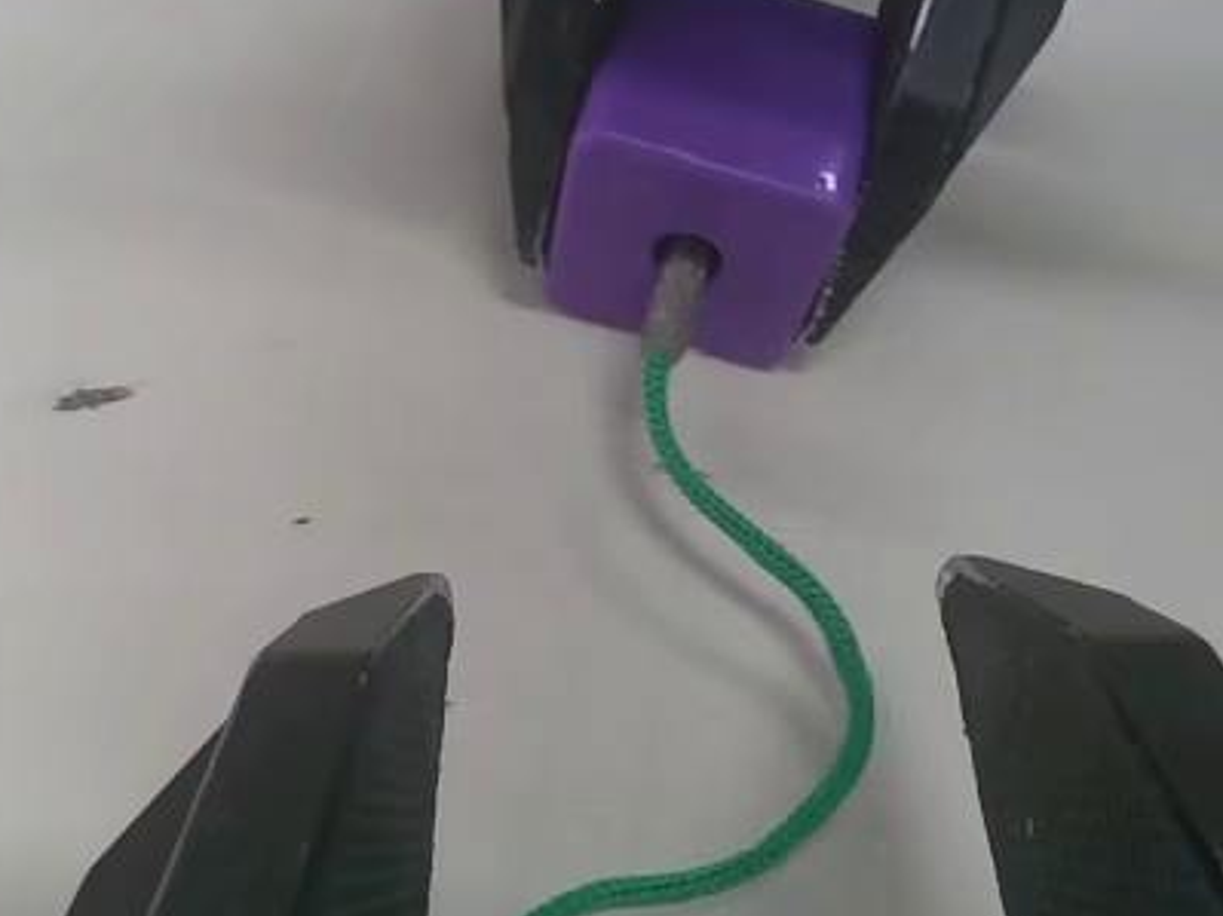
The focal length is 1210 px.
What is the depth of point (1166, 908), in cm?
6.5
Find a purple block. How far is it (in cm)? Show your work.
Location: (724, 124)
Edge pixels: (576, 124), (853, 202)
Apparent size = √((853 - 576)² + (202 - 124)²) = 288 px
True size ≈ 3.1 cm
Depth = focal length · true size / apparent size = 1210 · 3.1 / 288 = 13.0 cm
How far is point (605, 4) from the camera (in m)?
0.13
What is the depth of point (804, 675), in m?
0.12
